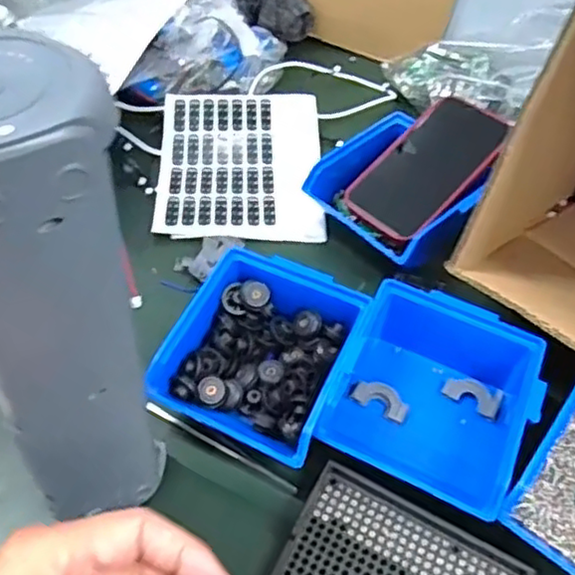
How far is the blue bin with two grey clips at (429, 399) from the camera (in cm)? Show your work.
Opposite edges: (349, 338), (537, 421)
Physical span: about 14.2 cm
Span in the image = sqrt((537 - 349)^2 + (421 - 338)^2) = 206 px
Focal length: about 660 px
Depth = focal length * physical span / span in the image = 660 * 14.2 / 206 = 45.5 cm
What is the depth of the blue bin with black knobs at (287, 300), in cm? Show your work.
Opposite edges: (300, 264), (221, 433)
Physical span: about 13.6 cm
Span in the image = sqrt((300 - 221)^2 + (433 - 264)^2) = 187 px
Depth = focal length * physical span / span in the image = 660 * 13.6 / 187 = 48.0 cm
